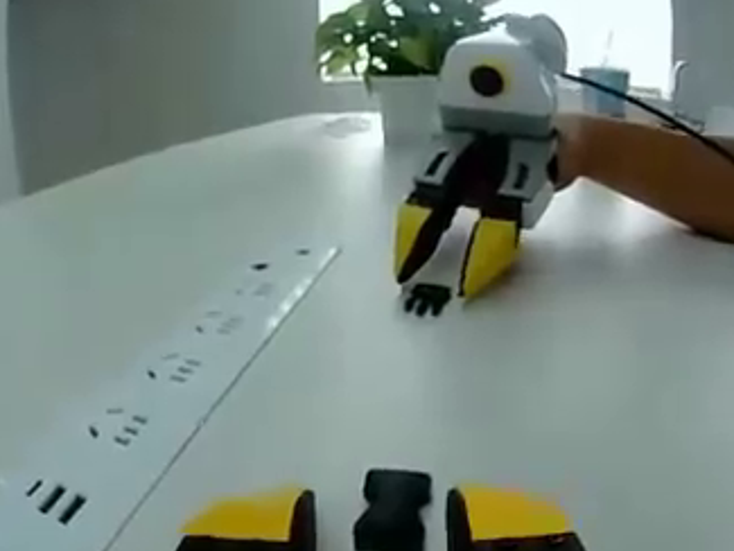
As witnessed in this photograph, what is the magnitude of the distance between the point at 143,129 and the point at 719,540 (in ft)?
9.41

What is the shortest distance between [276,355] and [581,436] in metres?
0.14

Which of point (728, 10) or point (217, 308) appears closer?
point (217, 308)

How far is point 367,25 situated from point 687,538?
0.89 m

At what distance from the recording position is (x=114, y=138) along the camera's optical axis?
8.194 feet

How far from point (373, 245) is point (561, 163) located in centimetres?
15.7

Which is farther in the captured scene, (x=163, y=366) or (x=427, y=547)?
(x=163, y=366)

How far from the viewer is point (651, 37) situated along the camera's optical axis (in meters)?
1.82

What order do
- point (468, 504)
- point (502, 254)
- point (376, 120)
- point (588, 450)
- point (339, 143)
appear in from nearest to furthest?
1. point (468, 504)
2. point (588, 450)
3. point (502, 254)
4. point (339, 143)
5. point (376, 120)

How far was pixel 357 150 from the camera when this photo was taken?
77.9cm

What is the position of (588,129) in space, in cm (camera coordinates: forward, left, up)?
(34.8, -18.0, 11.8)

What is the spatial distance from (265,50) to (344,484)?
2.40 meters

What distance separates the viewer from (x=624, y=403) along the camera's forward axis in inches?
6.76

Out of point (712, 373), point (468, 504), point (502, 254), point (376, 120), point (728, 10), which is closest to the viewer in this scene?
point (468, 504)

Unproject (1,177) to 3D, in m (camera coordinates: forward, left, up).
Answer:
(1.878, 1.862, 0.493)

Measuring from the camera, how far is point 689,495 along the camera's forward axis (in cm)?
12.1

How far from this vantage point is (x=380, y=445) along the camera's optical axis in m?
0.16

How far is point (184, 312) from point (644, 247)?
0.34m

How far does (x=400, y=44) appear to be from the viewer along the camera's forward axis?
72.4 cm

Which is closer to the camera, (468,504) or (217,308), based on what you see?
(468,504)

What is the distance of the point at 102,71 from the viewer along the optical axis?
2337mm

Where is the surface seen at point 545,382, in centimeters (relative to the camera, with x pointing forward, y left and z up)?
(19.0, -7.6, -4.6)

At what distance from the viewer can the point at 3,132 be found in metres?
1.83
